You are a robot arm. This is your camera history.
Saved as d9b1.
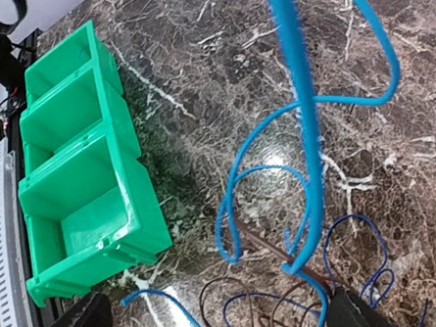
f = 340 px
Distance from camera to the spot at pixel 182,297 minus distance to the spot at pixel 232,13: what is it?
-16.0 cm.
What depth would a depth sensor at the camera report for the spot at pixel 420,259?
23.5 cm.
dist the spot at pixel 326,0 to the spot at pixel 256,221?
31.1 cm.
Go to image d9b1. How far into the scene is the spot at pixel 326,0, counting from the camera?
40.2 cm.
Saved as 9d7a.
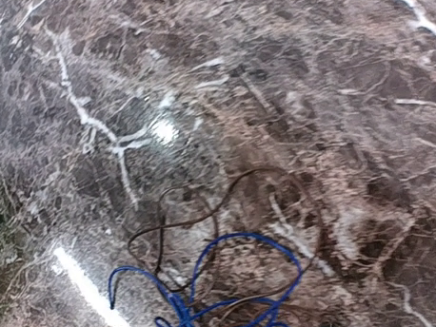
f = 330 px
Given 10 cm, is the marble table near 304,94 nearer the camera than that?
No.
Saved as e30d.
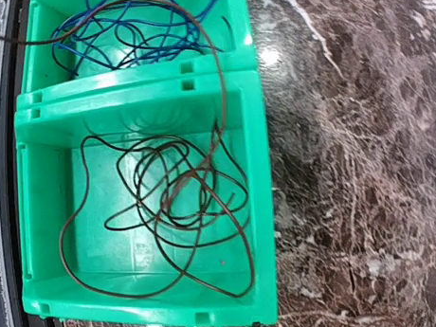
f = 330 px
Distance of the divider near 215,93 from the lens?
15.4 cm.
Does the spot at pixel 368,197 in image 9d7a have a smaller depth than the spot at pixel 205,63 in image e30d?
No.
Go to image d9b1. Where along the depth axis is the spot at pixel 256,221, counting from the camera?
30.6 cm.
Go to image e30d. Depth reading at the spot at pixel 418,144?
21.2 cm.
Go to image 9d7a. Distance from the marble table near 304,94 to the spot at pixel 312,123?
2.2 cm.
